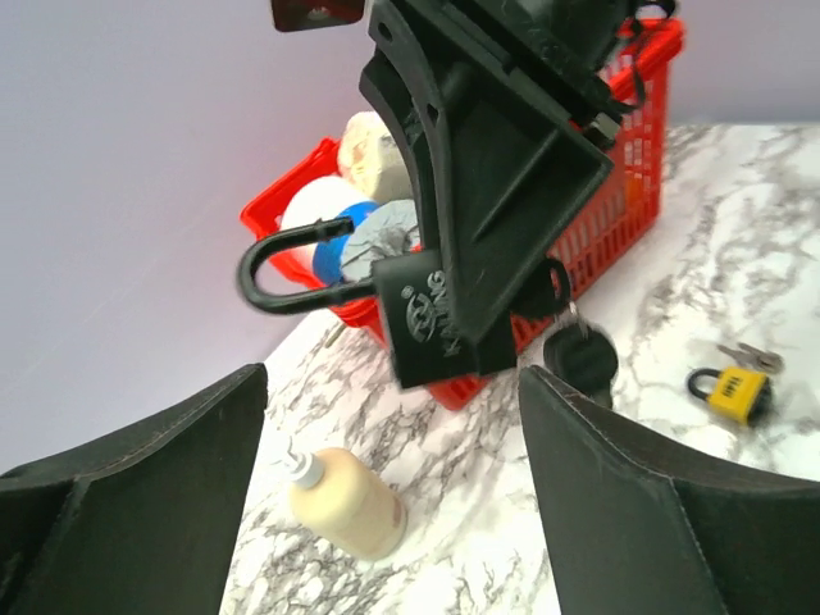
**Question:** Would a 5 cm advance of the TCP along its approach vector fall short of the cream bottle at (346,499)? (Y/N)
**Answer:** Y

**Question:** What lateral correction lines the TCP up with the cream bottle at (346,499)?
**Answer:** 5.3 cm left

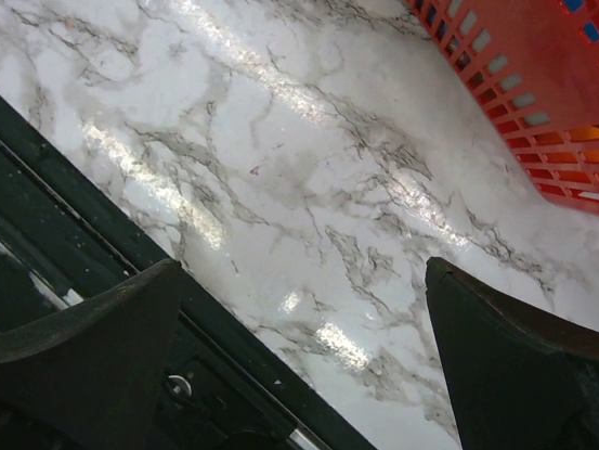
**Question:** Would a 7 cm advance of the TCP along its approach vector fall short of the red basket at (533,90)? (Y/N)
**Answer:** Y

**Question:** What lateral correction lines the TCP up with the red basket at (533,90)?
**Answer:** 13.3 cm right

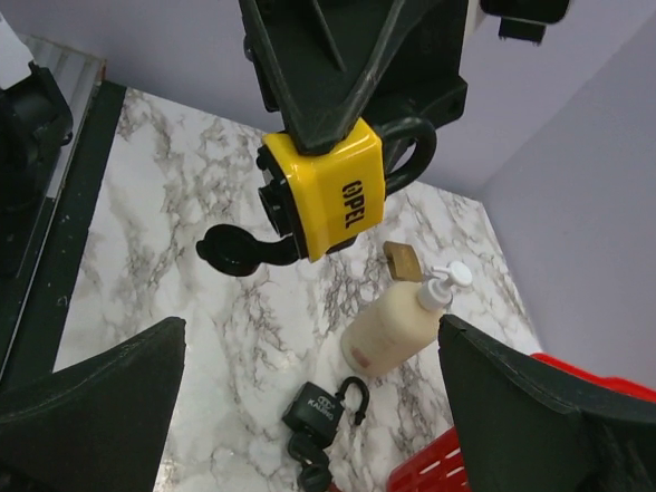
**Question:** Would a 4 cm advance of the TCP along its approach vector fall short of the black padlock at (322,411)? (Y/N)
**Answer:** Y

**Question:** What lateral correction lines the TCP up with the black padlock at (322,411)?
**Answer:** 0.2 cm right

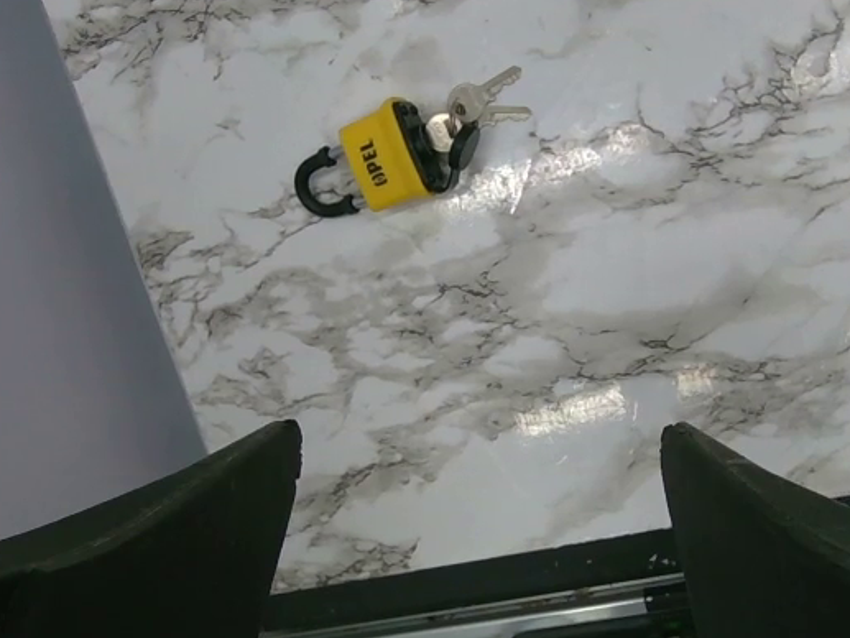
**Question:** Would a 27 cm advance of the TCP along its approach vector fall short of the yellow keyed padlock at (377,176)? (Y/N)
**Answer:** N

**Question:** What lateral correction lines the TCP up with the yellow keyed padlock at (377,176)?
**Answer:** 5.7 cm left

